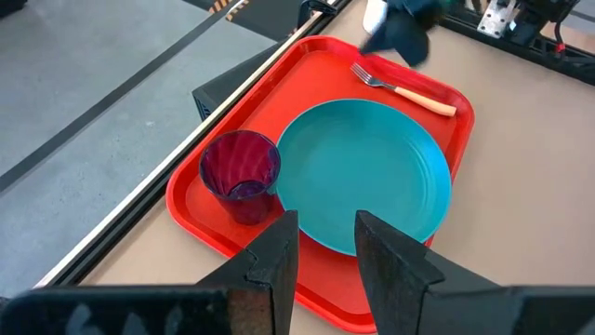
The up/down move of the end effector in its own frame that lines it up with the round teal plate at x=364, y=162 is 92 mm down.
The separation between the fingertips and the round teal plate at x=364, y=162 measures 369 mm.
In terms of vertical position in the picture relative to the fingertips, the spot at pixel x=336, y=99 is further up.
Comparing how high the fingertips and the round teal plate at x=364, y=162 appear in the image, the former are lower.
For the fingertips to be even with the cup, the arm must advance 286 mm.
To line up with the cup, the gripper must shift left.
